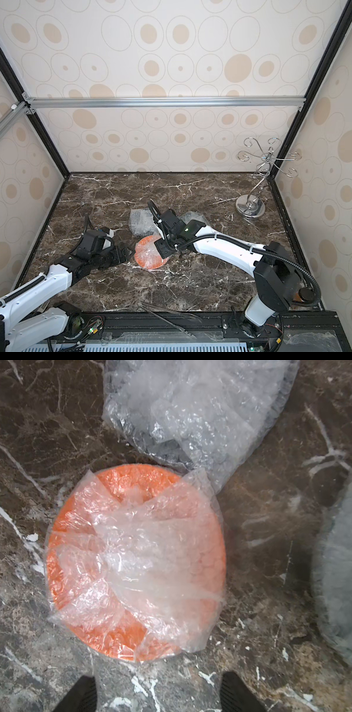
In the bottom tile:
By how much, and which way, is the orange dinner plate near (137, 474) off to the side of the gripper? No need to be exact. Left 2 cm
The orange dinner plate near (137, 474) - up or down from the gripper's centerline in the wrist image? Up
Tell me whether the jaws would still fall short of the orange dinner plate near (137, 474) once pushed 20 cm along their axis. No
